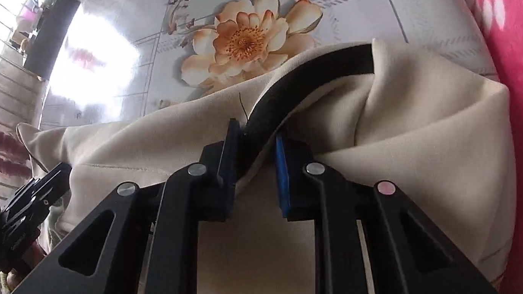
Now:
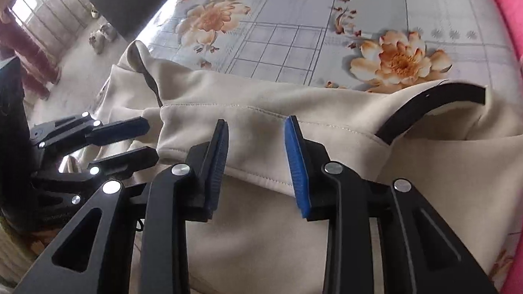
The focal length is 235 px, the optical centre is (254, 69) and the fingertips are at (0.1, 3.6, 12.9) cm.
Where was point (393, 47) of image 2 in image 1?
[232, 24]
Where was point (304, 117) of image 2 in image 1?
[128, 163]
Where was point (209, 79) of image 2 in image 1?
[70, 139]
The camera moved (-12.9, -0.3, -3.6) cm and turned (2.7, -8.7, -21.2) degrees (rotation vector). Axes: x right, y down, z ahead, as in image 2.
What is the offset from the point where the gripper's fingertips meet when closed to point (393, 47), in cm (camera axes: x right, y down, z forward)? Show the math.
Match in image 1: (232, 24)
Lens distortion: too large to triangulate
Depth by eye ≈ 22.4 cm
Right of the camera ≈ 15.2 cm
Down from the camera ≈ -2.4 cm
From the fingertips = (right, down, depth) − fingertips = (15.2, -2.4, 22.4) − (0.1, 3.6, 12.9) = (15.1, -6.0, 9.5) cm
Between the fingers? no
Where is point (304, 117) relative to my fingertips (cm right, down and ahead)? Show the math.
Match in image 1: (128, 163)
Lens distortion: too large to triangulate
Depth by eye ≈ 17.5 cm
Right of the camera = (x − centre x) × depth / focal length = (304 − 254) × 17.5 / 235 = 3.7 cm
Down from the camera = (y − centre y) × depth / focal length = (117 − 69) × 17.5 / 235 = 3.6 cm
From the fingertips = (right, down, depth) − fingertips = (3.7, 3.6, 17.5) − (0.1, 3.6, 12.9) = (3.6, 0.0, 4.6) cm
Between the fingers? no
